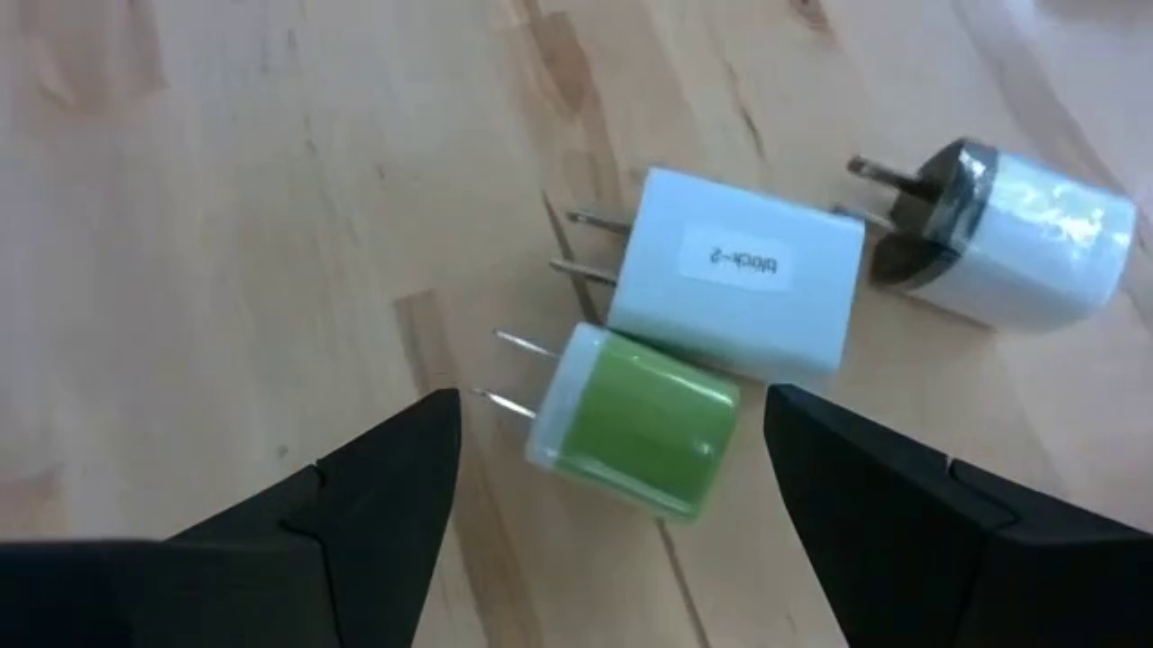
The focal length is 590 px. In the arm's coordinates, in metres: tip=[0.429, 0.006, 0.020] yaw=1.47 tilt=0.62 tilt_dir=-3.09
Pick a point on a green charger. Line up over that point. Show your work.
Green charger: at (635, 422)
Spot straight below the gripper: (630, 418)
Error right in the picture ≈ 0.000 m
Error up in the picture ≈ 0.000 m
Picture right, in the arm's axes = (cos(yaw), sin(yaw)) = (cos(1.47), sin(1.47)) = (0.101, 0.995)
Picture up, in the arm's axes = (-sin(yaw), cos(yaw)) = (-0.995, 0.101)
Move = error right · picture right + error up · picture up = 0.000 · (0.101, 0.995) + 0.000 · (-0.995, 0.101) = (0.000, 0.000) m
Target = tip + move = (0.429, 0.006) + (0.000, 0.000) = (0.429, 0.006) m
Length of the move = √(0.000² + 0.000²) = 0.000 m
Lined up before the move (within 0.02 m)? 0.000 < 0.02, so yes
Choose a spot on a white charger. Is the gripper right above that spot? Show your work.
White charger: at (1002, 249)
Spot straight below the gripper: (630, 418)
Error right in the picture ≈ 0.070 m
Error up in the picture ≈ 0.032 m
Picture right, in the arm's axes = (cos(yaw), sin(yaw)) = (cos(1.47), sin(1.47)) = (0.101, 0.995)
Picture up, in the arm's axes = (-sin(yaw), cos(yaw)) = (-0.995, 0.101)
Move = error right · picture right + error up · picture up = 0.070 · (0.101, 0.995) + 0.032 · (-0.995, 0.101) = (-0.025, 0.073) m
Target = tip + move = (0.429, 0.006) + (-0.025, 0.073) = (0.404, 0.079) m
Length of the move = √((-0.025)² + 0.073²) = 0.077 m
Lined up (within 0.02 m)? 0.077 ≥ 0.02, so no
